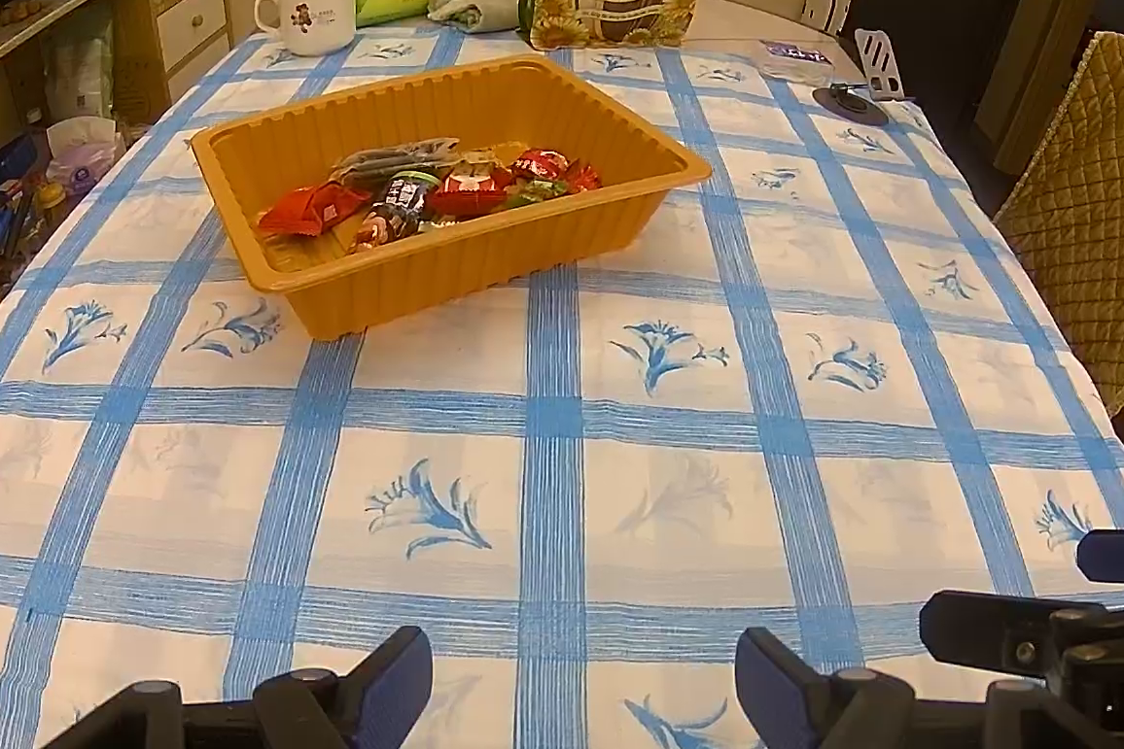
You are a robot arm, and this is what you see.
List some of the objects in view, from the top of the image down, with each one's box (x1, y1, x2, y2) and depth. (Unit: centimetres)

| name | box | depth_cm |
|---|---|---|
| orange plastic basket | [193, 56, 711, 341] | 42.0 |
| red snack packet | [511, 149, 571, 182] | 48.0 |
| red snack packet | [429, 165, 511, 219] | 42.0 |
| red snack packet | [259, 181, 370, 237] | 40.6 |

